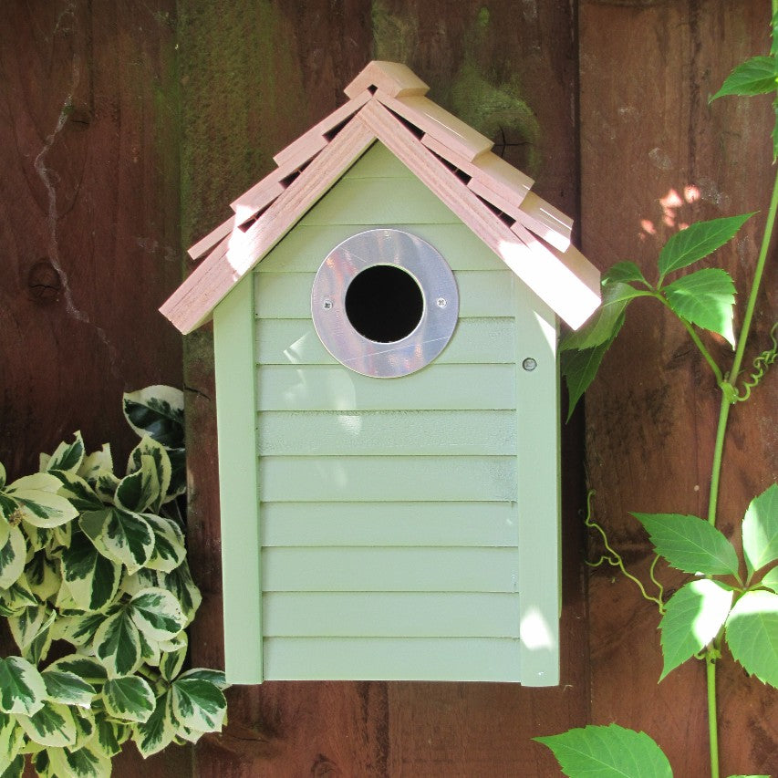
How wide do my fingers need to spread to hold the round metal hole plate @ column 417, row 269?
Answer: 63 mm
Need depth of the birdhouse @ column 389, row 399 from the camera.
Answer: 647 mm
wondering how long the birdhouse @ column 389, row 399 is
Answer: 265 mm
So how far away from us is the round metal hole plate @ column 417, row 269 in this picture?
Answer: 642 mm
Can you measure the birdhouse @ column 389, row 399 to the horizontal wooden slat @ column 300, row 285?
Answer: 63 mm
